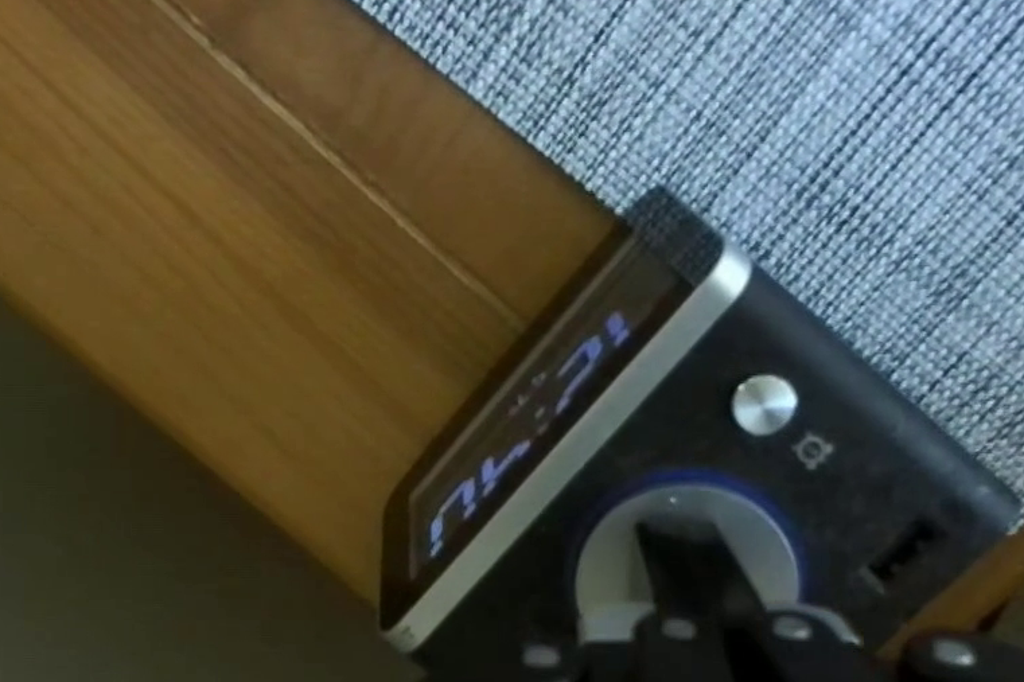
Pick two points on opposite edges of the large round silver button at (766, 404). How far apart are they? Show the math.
Physical size ≈ 1.1 cm
Edge pixels: (731, 404), (797, 404)
Apparent size = 797 - 731 = 66 px
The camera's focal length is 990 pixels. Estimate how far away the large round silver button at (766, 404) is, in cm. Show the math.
Distance = focal length * physical size / apparent size = 990 * 1.1 / 66 = 16.5 cm
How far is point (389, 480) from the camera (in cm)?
24.6
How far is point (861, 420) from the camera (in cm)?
16.5
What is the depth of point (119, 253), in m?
0.237
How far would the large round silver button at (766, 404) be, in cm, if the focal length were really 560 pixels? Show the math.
Distance = focal length * physical size / apparent size = 560 * 1.1 / 66 = 9.3 cm
